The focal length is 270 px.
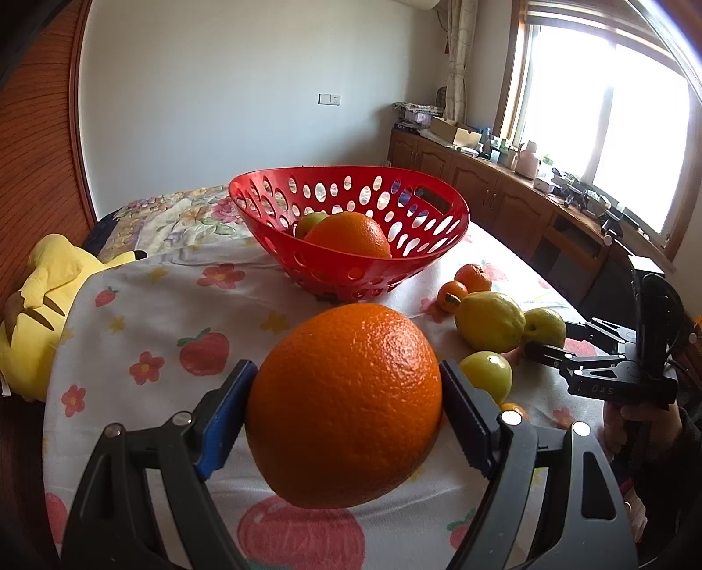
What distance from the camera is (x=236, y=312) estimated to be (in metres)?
0.246

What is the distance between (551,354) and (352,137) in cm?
219.2

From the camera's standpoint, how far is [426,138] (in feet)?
5.528

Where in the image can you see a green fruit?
[309,223]

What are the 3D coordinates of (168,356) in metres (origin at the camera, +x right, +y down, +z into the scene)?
(-0.158, 0.058, 0.194)

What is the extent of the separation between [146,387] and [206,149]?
196.7cm

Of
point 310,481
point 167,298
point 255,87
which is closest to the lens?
point 310,481

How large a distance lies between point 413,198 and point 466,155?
56.87 inches

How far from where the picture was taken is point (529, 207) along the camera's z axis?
110.8cm

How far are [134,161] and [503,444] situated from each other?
7.410 feet

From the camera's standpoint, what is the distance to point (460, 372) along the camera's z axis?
0.101m

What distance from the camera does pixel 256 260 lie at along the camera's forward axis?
0.311m

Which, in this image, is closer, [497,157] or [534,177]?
[534,177]

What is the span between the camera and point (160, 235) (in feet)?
2.567

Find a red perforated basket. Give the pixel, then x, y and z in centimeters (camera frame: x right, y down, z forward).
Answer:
(421, 204), at (9.3, -11.1, 32.4)

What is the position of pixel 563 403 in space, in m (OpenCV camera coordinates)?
(0.220, 0.115, 0.193)

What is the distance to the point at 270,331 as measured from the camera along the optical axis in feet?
0.769

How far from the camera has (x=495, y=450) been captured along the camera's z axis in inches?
2.38

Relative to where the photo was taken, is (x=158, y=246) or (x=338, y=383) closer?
(x=338, y=383)

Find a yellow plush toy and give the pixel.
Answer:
[40,302]
